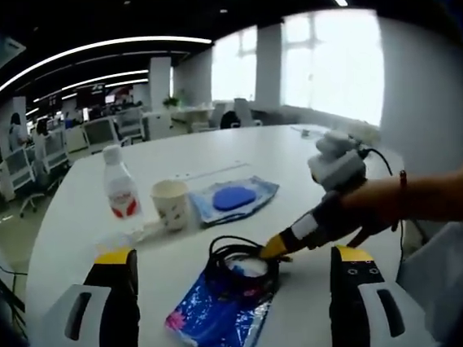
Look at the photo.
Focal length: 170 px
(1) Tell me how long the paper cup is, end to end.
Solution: 0.099 m
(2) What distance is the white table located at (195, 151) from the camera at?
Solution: 0.745 m
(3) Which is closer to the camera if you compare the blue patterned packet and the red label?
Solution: the blue patterned packet
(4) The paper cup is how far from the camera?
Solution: 0.279 m
